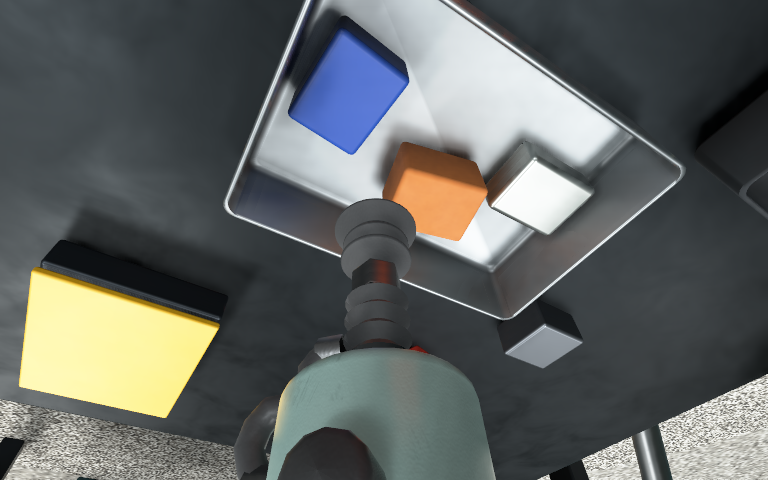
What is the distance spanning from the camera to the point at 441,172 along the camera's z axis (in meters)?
0.223

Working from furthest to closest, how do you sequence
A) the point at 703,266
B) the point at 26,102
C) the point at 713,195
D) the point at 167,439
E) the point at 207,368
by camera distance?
1. the point at 167,439
2. the point at 207,368
3. the point at 703,266
4. the point at 713,195
5. the point at 26,102

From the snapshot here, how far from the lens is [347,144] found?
0.688ft

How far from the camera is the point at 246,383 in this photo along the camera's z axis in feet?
1.359

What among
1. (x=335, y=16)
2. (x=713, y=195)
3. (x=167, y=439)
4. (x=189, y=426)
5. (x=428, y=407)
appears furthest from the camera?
(x=167, y=439)

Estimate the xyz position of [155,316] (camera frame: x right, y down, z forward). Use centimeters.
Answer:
(-16.3, 5.4, 29.0)

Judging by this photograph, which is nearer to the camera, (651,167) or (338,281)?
(651,167)

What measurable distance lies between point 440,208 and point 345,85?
0.277ft

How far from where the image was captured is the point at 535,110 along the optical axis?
0.759 ft

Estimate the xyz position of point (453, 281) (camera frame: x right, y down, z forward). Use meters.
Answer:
(0.047, 0.028, 0.278)

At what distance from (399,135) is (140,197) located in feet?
0.566

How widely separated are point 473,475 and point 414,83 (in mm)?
199

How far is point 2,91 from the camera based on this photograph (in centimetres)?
21.8

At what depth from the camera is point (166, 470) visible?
2.589 m

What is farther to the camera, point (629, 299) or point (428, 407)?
point (629, 299)

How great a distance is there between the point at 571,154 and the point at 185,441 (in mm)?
2712

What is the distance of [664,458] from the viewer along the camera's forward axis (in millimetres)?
774

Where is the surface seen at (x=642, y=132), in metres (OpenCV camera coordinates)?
(0.129, -0.054, 0.203)

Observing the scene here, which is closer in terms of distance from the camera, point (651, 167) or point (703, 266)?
point (651, 167)

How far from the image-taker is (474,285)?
28.9 cm

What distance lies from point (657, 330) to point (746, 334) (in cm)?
9.1

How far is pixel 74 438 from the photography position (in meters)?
2.262

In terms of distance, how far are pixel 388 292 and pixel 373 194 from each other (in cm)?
17.2
